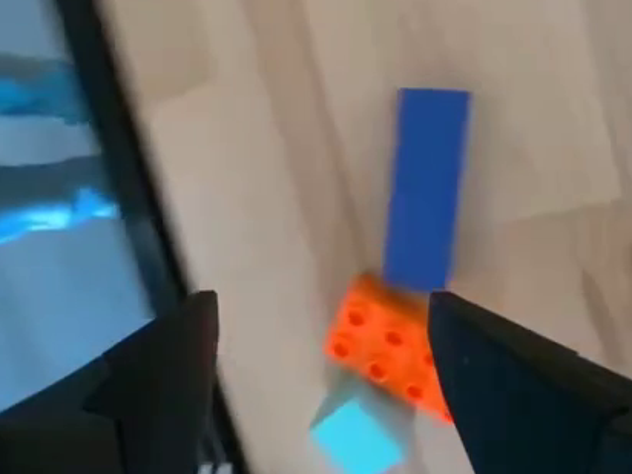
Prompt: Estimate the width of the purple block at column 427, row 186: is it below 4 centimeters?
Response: yep

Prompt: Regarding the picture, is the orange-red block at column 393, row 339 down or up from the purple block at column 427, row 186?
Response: down

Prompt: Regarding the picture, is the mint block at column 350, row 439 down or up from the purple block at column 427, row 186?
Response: down

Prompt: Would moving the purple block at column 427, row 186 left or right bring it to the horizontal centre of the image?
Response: left

